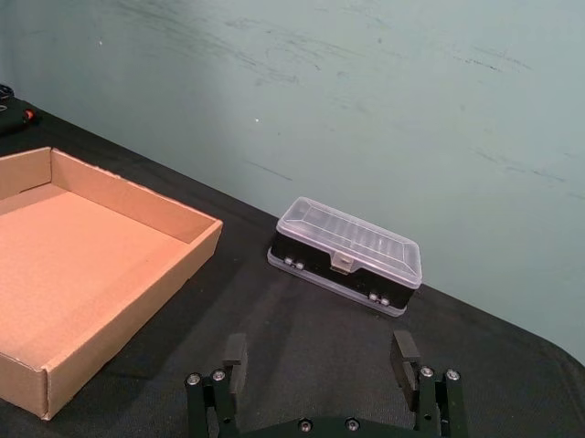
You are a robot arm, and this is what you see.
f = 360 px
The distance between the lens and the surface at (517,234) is 63.1cm.
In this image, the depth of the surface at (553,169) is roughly 57.8cm.
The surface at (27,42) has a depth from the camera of 84.9cm.
